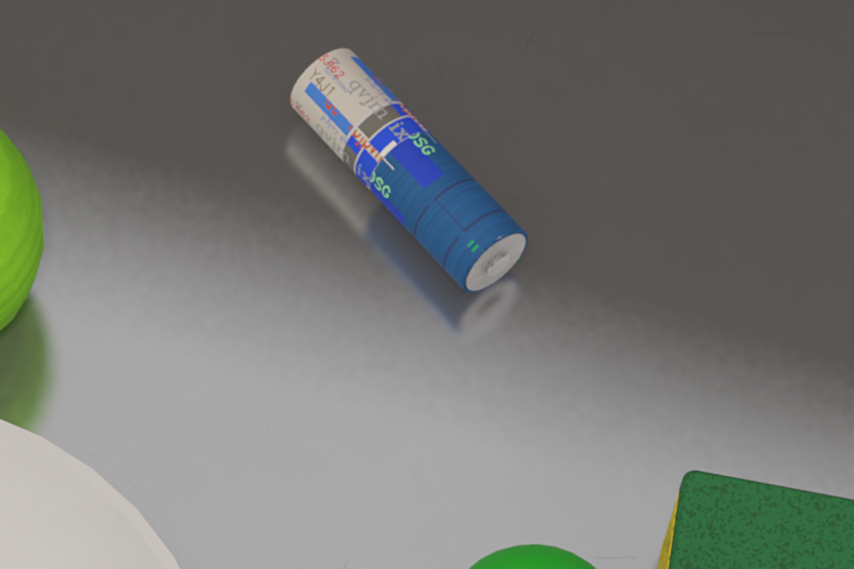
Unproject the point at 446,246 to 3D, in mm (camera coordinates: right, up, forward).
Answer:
(5, 9, 708)

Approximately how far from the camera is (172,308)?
710 millimetres

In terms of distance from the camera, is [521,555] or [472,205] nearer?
[521,555]

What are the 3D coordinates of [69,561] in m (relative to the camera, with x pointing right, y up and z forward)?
(-0.080, -0.062, 0.648)

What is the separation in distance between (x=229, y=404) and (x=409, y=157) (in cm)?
7.7

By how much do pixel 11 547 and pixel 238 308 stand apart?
0.093m

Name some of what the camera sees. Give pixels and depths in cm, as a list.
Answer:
- battery (408, 170): 71.4 cm

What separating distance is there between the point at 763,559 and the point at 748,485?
0.062 ft

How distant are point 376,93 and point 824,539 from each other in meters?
0.167

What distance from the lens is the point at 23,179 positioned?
0.673m

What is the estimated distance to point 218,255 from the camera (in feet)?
2.362

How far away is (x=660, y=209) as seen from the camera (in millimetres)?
738

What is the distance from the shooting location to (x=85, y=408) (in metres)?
0.693

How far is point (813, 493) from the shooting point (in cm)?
65.0

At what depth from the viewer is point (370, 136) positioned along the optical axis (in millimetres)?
720

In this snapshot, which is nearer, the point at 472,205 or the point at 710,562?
the point at 710,562

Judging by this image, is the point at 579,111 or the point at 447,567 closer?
the point at 447,567

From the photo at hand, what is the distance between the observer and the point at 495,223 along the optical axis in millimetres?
706
